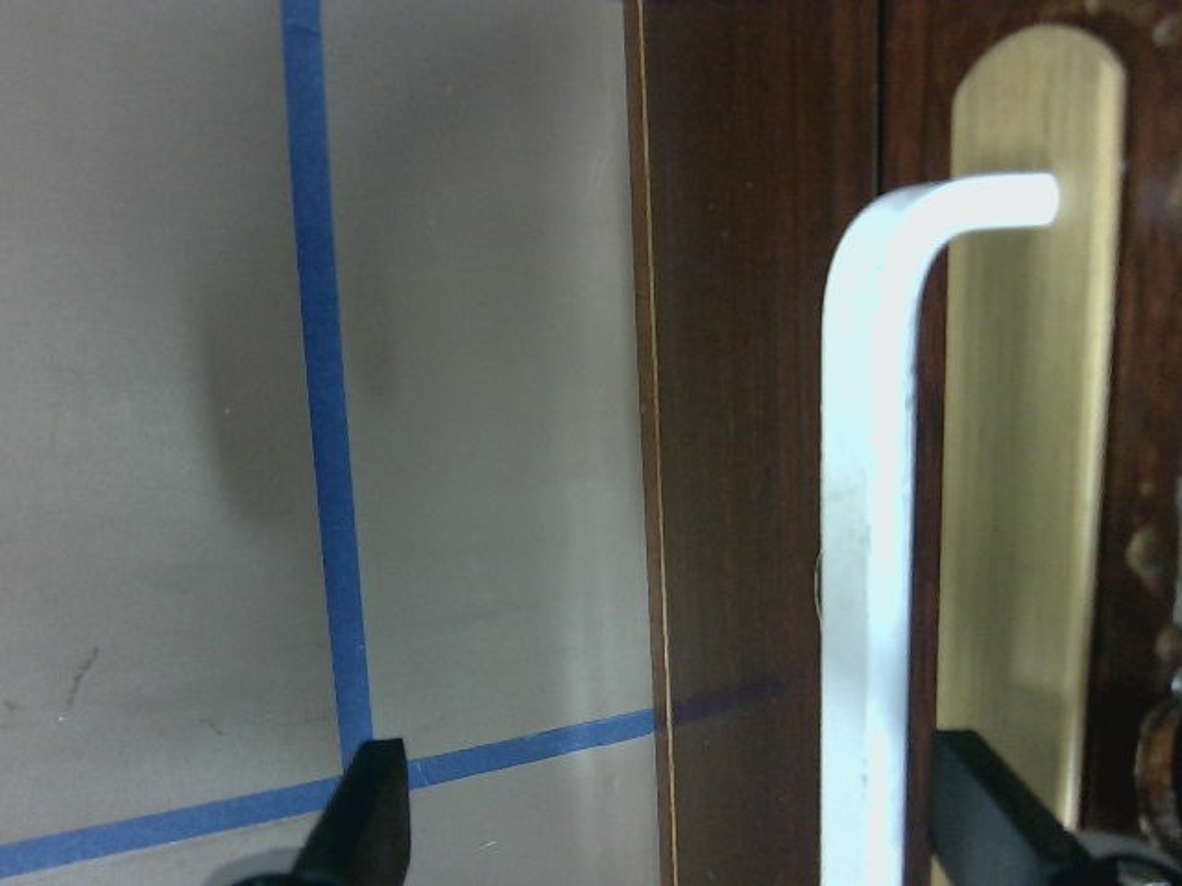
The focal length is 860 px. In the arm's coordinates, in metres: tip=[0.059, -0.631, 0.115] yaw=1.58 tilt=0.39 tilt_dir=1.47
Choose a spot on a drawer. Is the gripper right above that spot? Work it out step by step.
Drawer: at (1149, 277)
Spot straight below the gripper: (493, 575)
Error right in the image ≈ 0.048 m
Error up in the image ≈ 0.085 m
Image right, in the arm's axes = (cos(yaw), sin(yaw)) = (cos(1.58), sin(1.58)) = (-0.009, 1.000)
Image up, in the arm's axes = (-sin(yaw), cos(yaw)) = (-1.000, -0.009)
Move = error right × image right + error up × image up = 0.048 × (-0.009, 1.000) + 0.085 × (-1.000, -0.009) = (-0.085, 0.047) m
Goal = tip + move = (0.059, -0.631) + (-0.085, 0.047) = (-0.026, -0.584) m
Distance to move = √((-0.085)² + 0.047²) = 0.097 m
Lined up (within 0.02 m)? 0.097 ≥ 0.02, so no
